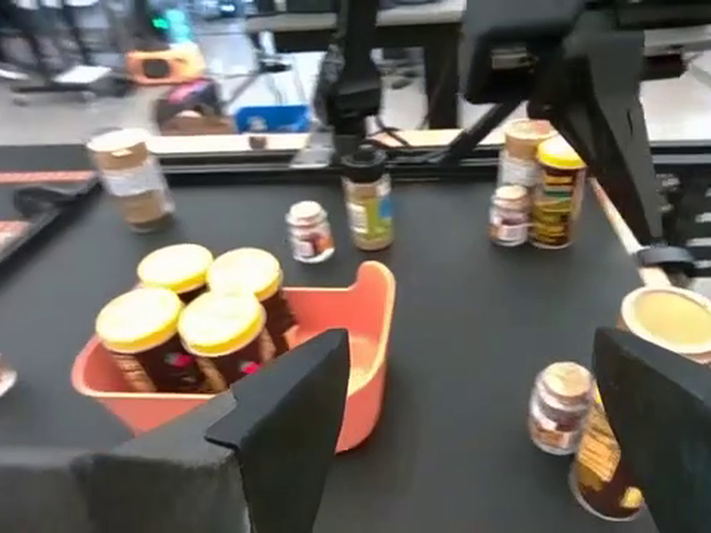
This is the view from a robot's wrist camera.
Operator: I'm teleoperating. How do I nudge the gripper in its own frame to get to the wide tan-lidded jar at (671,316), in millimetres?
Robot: right: 140 mm / down: 69 mm / forward: 167 mm
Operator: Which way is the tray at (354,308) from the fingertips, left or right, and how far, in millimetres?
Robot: left: 71 mm
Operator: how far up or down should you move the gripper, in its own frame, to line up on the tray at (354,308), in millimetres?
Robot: down: 119 mm
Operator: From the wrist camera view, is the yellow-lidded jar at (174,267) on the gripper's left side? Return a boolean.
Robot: true
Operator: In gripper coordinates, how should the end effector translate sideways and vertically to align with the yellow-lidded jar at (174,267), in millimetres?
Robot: left: 191 mm / down: 59 mm
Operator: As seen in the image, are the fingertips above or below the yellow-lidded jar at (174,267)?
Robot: below
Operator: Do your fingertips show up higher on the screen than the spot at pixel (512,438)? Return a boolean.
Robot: true
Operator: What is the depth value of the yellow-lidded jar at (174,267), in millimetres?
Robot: 345 mm
